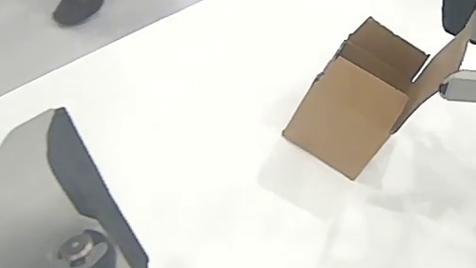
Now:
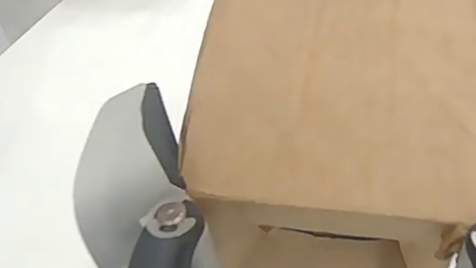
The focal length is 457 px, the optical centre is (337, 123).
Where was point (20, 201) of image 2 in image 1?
[194, 118]
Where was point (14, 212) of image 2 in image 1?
[188, 125]
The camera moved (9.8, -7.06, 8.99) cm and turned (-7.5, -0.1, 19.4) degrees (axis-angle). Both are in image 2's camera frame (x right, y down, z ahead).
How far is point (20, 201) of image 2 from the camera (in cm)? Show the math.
In image 1: (194, 118)
Lens distortion: too large to triangulate
Depth ≈ 32.4 cm
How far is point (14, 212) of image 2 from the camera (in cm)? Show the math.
In image 1: (188, 125)
Lens distortion: too large to triangulate
Depth ≈ 31.8 cm
